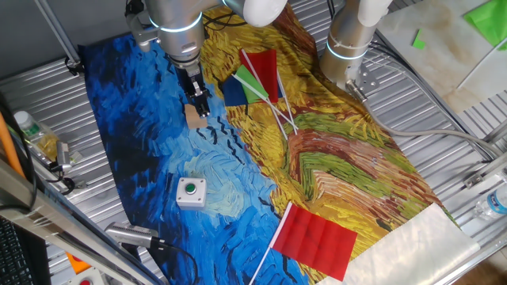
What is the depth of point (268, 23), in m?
0.668
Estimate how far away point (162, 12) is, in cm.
64.3
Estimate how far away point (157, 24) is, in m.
0.681
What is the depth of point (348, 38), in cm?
101.9
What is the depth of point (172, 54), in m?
0.743
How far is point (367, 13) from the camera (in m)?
0.922
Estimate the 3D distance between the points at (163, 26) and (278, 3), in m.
0.215
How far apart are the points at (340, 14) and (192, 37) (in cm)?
47.9
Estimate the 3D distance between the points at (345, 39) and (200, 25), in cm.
47.4
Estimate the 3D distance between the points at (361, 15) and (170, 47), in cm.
50.6
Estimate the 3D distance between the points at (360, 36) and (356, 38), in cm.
1.3
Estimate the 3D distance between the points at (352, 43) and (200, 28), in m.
0.492
